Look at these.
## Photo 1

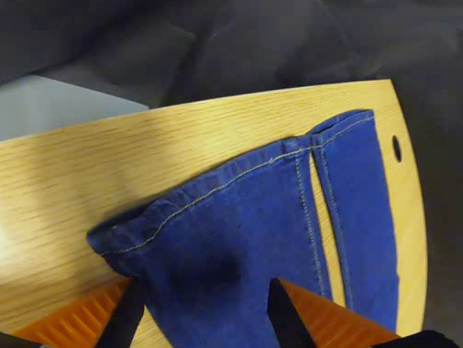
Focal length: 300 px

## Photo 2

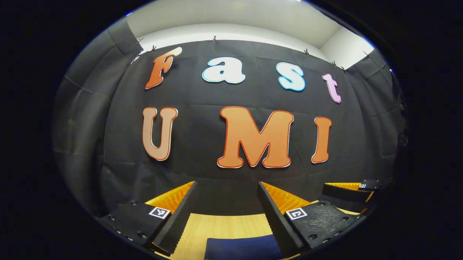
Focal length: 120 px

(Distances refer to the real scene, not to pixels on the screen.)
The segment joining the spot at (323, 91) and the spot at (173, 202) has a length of 35.6 inches.
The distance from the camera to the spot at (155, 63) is 23.1 inches.
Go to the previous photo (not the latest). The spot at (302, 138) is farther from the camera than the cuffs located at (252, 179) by 1.9 inches.
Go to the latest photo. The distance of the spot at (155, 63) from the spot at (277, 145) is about 38.9 inches.
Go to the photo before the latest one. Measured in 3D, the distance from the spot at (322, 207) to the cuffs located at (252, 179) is 4.2 inches.
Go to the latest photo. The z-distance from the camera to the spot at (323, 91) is 22.8 inches.
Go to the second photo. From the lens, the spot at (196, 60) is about 22.7 inches away.
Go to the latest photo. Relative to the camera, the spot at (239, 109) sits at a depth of 21.8 inches.
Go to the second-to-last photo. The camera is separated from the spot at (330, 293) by 10.8 inches.
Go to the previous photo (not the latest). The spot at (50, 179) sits 4.7 inches from the camera.
